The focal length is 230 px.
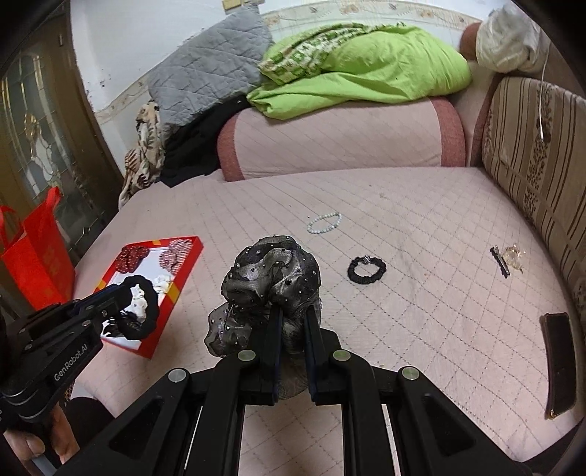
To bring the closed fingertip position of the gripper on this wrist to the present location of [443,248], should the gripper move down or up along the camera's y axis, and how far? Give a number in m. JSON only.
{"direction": "up", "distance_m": 0.044}

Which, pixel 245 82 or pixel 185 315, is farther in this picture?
pixel 245 82

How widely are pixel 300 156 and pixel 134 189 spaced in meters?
0.800

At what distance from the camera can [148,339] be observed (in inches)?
10.89

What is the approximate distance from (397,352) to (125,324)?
27.9 centimetres

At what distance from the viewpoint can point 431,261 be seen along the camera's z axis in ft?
0.985

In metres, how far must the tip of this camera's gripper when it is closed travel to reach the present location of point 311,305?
0.023

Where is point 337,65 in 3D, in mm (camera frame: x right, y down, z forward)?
(135, -521, 456)

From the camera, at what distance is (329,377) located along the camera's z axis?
0.068 m

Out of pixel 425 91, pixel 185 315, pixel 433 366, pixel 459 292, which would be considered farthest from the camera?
pixel 425 91

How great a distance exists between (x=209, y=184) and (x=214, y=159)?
0.402ft

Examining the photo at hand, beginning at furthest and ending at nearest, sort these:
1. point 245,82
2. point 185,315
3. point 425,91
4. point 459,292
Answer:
point 245,82
point 425,91
point 185,315
point 459,292

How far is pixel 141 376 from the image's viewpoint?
0.252 metres

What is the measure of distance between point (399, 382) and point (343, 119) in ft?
2.088

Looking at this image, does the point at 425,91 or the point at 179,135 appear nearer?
the point at 425,91

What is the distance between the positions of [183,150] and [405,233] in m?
0.798

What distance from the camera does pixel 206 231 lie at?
49.9 centimetres

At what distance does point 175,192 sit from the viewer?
0.711 m

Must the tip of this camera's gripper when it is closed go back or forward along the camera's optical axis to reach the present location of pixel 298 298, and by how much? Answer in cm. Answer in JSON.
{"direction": "back", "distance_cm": 2.2}

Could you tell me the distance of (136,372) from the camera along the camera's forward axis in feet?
0.844

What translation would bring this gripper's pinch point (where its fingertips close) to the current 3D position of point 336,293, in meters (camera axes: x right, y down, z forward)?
(0.066, 0.021, 0.179)

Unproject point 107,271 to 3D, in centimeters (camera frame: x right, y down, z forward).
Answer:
(-45.2, 4.9, 42.6)

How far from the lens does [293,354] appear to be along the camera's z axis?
0.343 ft

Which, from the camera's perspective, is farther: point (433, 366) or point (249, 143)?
point (249, 143)

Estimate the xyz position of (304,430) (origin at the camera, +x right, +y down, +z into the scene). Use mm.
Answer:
(17, 189, 183)

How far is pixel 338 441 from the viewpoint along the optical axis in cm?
16.7
